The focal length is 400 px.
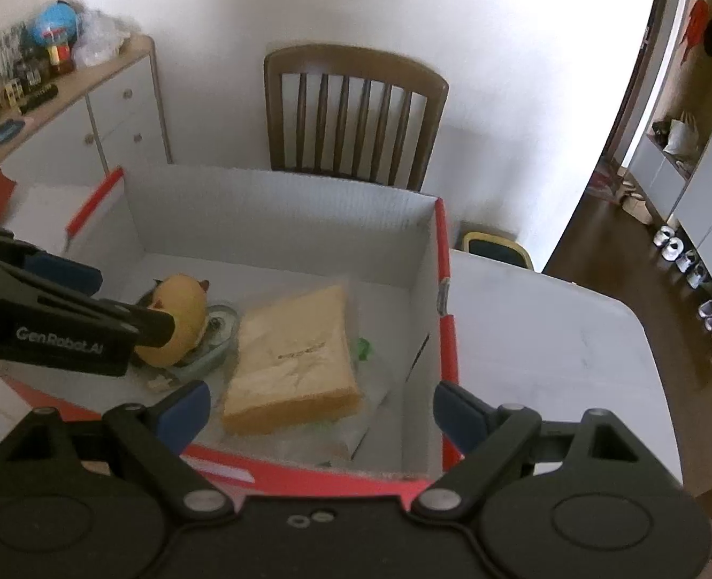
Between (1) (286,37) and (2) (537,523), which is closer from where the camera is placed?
(2) (537,523)

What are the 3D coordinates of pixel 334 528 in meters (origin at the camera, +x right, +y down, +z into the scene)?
(-0.003, 0.035, 0.050)

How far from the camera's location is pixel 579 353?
0.344 m

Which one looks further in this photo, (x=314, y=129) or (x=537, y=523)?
(x=314, y=129)

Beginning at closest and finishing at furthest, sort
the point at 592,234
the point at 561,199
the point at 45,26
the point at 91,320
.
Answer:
the point at 91,320 < the point at 45,26 < the point at 561,199 < the point at 592,234

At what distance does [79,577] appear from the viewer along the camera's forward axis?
0.101 ft

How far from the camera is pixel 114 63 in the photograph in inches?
29.06

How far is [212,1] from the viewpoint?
0.751 meters

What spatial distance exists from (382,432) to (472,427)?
189 mm

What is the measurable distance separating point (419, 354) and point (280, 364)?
10.1 centimetres

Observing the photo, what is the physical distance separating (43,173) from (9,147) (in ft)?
0.357

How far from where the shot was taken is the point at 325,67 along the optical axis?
0.854m

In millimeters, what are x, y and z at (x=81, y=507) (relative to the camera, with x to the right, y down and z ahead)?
(-42, 34, 44)

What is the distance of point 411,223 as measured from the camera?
1.029 ft

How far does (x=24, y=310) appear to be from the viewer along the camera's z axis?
8.6cm

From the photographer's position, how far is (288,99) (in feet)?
3.081

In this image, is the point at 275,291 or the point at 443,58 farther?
the point at 443,58

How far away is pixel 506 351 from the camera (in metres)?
0.338

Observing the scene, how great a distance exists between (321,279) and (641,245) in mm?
2252

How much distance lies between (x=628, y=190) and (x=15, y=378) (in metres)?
2.783

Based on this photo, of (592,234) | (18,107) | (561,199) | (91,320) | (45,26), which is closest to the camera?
(91,320)

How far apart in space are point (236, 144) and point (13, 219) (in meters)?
0.775

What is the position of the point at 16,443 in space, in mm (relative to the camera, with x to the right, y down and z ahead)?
(-70, 33, 55)
